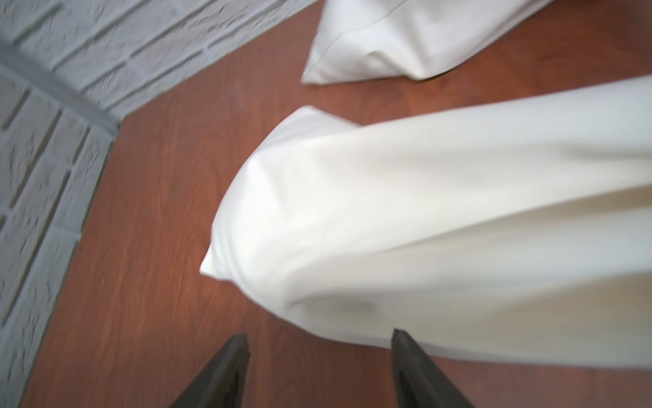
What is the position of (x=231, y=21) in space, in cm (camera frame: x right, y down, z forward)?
(-16.1, -31.7, 40.9)

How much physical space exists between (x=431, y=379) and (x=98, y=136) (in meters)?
0.682

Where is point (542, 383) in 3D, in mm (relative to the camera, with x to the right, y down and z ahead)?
(122, 89, 125)

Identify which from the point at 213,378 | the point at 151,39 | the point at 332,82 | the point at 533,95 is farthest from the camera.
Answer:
the point at 151,39

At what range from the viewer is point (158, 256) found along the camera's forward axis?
11.01 inches

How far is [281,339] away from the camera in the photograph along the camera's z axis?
0.184 meters

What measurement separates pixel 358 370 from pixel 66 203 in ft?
1.834

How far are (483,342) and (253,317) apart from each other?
170 mm

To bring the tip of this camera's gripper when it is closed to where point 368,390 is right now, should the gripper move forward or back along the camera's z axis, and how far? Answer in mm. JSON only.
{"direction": "forward", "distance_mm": 56}

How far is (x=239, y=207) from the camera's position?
0.171 m

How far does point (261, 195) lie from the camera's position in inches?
6.66

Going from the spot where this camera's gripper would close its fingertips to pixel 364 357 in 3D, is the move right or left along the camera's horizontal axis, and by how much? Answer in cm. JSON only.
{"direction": "right", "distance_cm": 3.0}

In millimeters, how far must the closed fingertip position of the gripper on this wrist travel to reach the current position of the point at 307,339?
91

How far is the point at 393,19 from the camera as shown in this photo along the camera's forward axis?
0.210m

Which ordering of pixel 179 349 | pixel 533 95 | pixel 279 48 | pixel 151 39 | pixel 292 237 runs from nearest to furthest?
pixel 292 237 < pixel 533 95 < pixel 179 349 < pixel 279 48 < pixel 151 39

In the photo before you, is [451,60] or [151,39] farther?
[151,39]

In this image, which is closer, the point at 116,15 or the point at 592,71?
the point at 592,71

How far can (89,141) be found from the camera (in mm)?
467

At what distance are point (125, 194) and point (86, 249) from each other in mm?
92

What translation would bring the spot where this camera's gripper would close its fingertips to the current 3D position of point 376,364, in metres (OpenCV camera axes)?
(0.037, 0.047, 0.059)

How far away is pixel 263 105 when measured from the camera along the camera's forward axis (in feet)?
1.053

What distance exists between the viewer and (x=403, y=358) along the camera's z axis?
0.269 feet

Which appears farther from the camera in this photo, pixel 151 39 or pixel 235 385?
pixel 151 39

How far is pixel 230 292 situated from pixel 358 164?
16.6 centimetres

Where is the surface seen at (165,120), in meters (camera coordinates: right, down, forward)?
(-0.282, -0.153, 0.414)

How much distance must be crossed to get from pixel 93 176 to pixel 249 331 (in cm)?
50.3

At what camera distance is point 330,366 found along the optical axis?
16.3cm
